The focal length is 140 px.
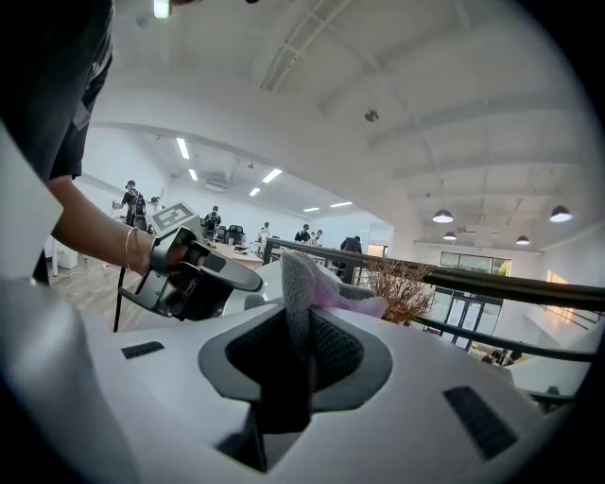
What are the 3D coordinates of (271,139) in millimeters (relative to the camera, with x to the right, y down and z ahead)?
(-431, -1536, 1961)

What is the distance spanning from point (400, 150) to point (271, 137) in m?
3.039

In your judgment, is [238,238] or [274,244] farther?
[238,238]

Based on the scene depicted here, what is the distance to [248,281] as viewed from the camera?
0.520 ft

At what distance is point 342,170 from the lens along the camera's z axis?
2760mm

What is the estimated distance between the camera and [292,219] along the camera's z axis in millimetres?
6302

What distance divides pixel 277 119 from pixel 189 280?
2.656 m

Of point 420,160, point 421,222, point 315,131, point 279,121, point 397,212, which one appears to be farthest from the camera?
point 421,222

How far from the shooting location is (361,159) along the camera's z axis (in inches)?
116.46

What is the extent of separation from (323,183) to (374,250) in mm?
3570

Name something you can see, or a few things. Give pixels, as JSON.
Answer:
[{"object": "cloth", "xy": [301, 283]}]

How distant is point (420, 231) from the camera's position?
209.24 inches

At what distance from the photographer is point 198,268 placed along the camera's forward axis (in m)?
0.156

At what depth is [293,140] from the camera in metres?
2.137

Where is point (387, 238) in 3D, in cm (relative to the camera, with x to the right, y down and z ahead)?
(310.0, 4.0, 459.3)

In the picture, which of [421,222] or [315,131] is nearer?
[315,131]

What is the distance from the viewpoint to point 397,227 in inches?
173.39

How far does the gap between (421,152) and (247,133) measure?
377.2cm
